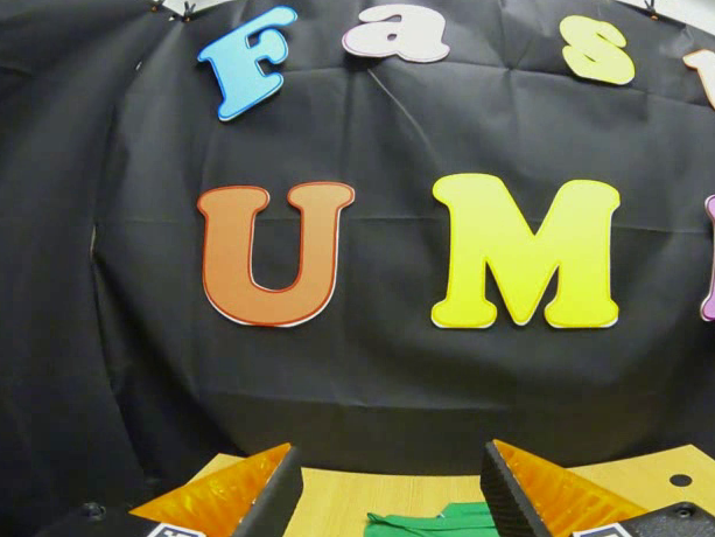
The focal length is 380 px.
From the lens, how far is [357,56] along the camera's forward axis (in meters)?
0.682

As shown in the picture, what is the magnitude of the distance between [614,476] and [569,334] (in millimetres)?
368

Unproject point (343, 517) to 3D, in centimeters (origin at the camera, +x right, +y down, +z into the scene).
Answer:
(-3.7, 45.2, 47.6)

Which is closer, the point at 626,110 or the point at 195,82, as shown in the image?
the point at 626,110

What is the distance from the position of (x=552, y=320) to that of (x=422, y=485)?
1.384 feet

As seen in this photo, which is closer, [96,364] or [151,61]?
[96,364]

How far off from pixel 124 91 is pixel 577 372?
125.6 cm

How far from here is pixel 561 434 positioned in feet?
1.853

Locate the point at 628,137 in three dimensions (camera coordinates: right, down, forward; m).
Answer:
(0.539, -0.325, 0.572)

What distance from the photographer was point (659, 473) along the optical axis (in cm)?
45.6

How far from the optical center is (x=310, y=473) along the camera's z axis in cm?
62.2

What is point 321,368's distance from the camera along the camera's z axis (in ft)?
2.112

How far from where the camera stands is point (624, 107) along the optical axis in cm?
57.5

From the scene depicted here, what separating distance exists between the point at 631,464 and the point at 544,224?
615 millimetres

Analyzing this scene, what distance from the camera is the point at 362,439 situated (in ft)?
2.059

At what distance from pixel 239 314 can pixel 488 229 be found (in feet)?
1.584

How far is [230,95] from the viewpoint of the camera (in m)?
0.731

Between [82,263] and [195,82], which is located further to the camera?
[195,82]

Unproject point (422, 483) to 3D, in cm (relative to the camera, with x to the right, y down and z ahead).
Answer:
(11.2, 45.5, 58.0)

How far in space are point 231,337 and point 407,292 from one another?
0.346 m

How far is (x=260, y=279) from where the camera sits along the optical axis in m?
0.681
